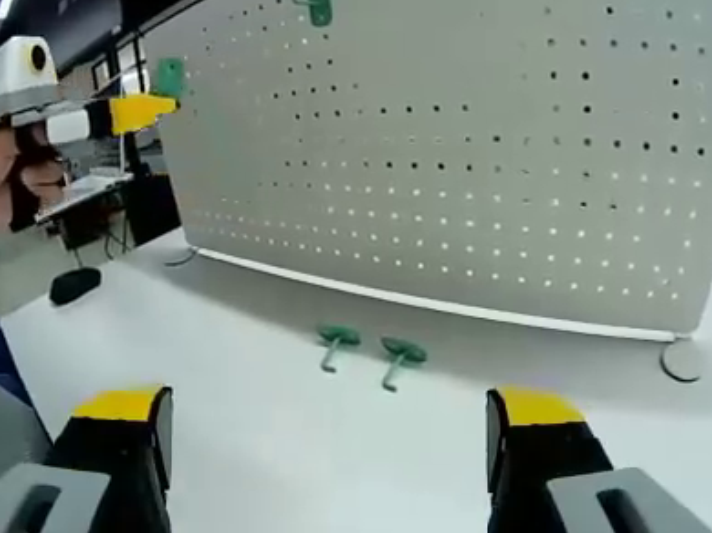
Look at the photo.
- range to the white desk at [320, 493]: 227 millimeters
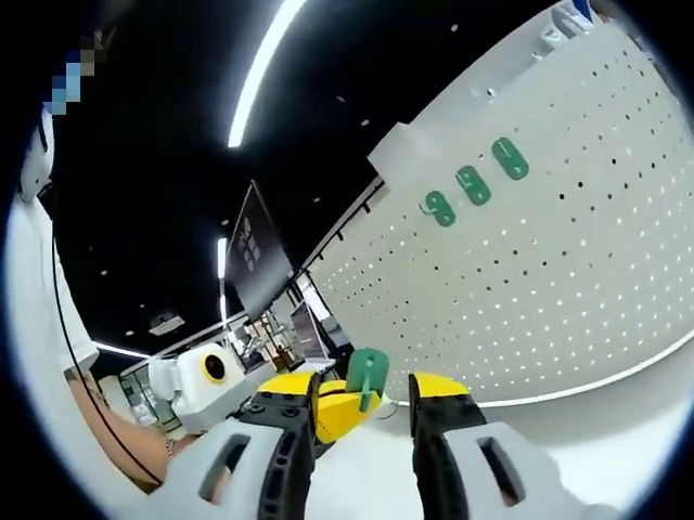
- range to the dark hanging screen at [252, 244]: 779 millimeters
